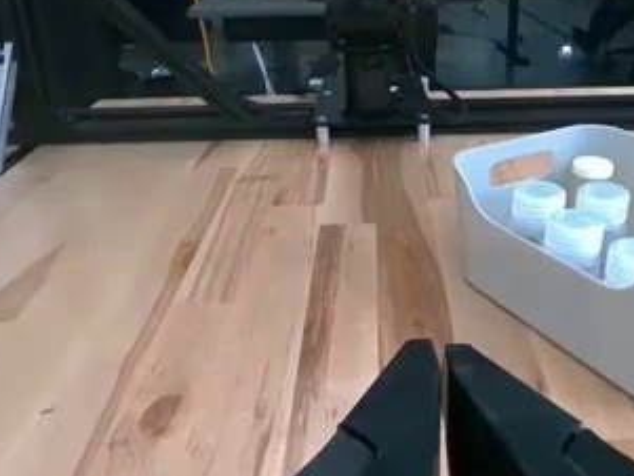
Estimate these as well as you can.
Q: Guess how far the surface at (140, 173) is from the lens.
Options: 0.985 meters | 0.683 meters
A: 0.683 meters
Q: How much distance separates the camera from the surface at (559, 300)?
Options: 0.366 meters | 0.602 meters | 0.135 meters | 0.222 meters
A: 0.366 meters
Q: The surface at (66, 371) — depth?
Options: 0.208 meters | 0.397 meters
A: 0.397 meters
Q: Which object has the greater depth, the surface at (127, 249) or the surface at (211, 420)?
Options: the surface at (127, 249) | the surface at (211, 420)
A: the surface at (127, 249)
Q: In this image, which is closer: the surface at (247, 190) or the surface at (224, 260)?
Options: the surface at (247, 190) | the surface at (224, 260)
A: the surface at (224, 260)
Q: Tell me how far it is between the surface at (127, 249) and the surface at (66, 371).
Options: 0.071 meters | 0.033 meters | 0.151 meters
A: 0.151 meters
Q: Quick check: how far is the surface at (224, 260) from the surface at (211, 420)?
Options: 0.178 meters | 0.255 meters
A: 0.178 meters
